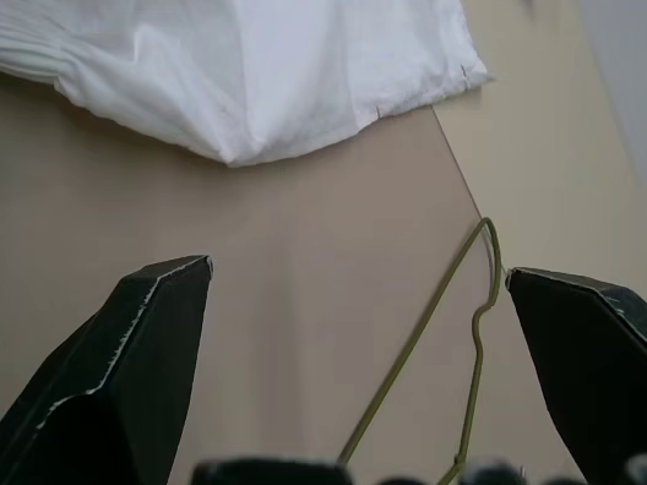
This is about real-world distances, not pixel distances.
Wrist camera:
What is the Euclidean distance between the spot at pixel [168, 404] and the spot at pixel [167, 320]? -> 0.5 in
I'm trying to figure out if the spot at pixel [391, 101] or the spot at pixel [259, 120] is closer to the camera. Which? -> the spot at pixel [259, 120]
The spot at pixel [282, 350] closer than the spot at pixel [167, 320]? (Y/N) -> N
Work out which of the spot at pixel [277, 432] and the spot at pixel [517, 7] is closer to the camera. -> the spot at pixel [277, 432]
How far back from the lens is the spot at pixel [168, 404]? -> 2.8 in
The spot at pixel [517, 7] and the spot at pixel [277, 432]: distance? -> 18.4 in
